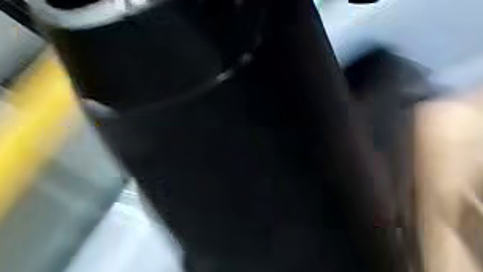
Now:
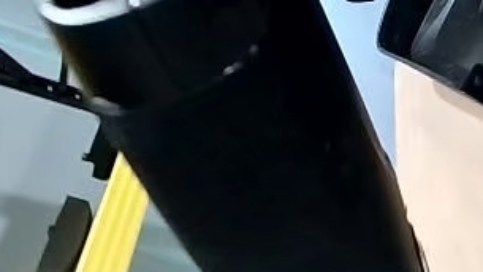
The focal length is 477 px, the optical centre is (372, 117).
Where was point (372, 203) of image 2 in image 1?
on the gripper
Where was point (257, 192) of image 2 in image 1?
on the gripper
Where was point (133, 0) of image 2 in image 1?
on the gripper
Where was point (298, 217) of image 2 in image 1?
on the gripper
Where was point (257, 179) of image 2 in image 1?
on the gripper
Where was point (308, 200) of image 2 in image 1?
on the gripper
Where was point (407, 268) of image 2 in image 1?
on the gripper
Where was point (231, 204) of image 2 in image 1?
on the gripper
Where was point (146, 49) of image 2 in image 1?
on the gripper
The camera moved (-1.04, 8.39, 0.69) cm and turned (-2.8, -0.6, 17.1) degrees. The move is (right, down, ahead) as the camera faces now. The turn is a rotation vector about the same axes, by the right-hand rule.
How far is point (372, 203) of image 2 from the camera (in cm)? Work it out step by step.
Match in image 1: it moves with the camera, so can't triangulate
Depth ≈ 7.0 cm
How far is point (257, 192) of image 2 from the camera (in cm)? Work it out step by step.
Match in image 1: it moves with the camera, so can't triangulate
Depth ≈ 6.2 cm
